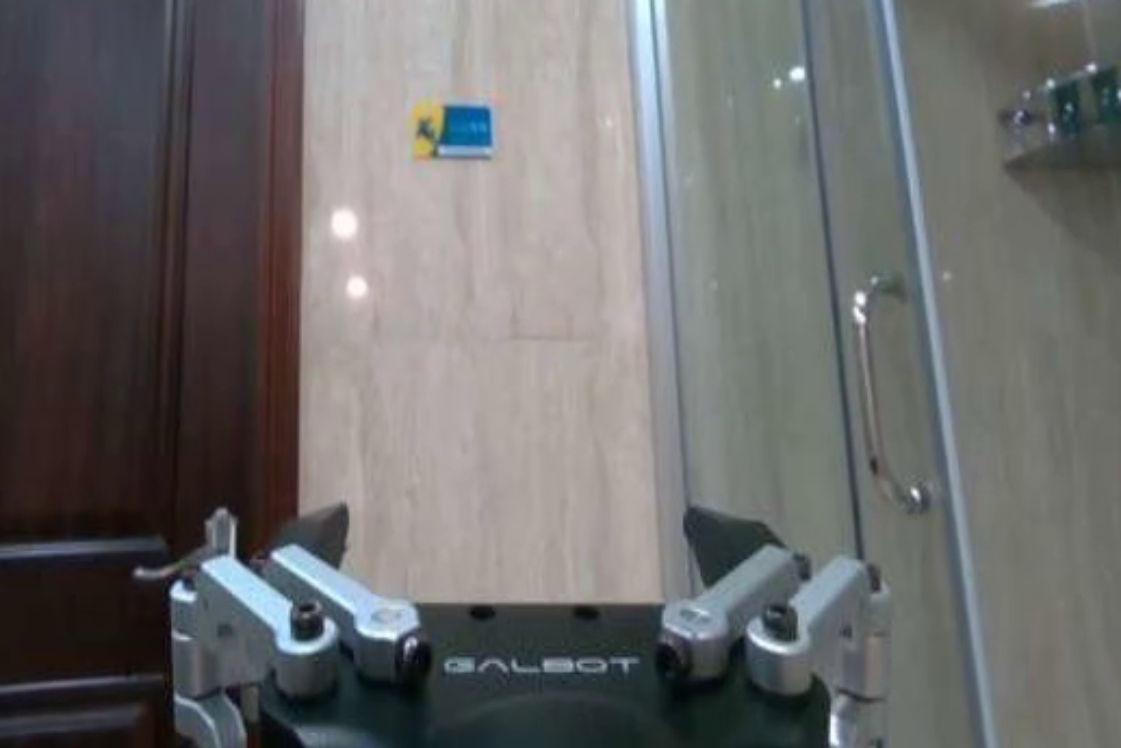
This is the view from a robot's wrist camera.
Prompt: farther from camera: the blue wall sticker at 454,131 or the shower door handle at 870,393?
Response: The blue wall sticker, it's more distant.

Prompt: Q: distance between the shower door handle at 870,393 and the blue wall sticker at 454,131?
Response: Roughly 62.5 cm.

